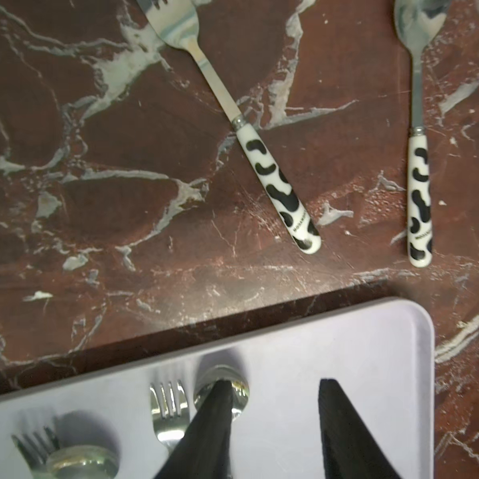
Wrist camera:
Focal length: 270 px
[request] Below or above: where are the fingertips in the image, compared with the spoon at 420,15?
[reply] below
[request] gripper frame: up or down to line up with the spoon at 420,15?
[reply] up
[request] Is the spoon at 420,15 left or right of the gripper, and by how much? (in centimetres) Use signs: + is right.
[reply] 8.2
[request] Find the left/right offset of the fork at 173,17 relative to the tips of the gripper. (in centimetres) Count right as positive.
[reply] -5.2
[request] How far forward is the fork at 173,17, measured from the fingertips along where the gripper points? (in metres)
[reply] 0.108
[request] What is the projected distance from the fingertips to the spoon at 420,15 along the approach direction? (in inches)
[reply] 4.9
